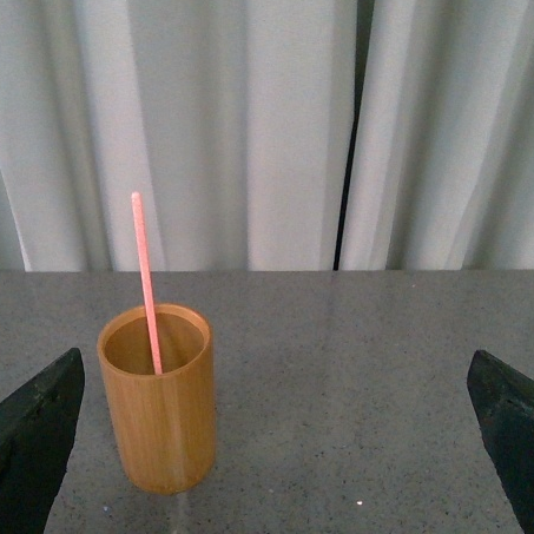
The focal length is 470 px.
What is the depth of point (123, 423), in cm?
33.1
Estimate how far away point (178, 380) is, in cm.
30.7
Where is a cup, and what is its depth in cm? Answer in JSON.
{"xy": [163, 413], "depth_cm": 31.6}
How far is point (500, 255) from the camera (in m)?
0.688
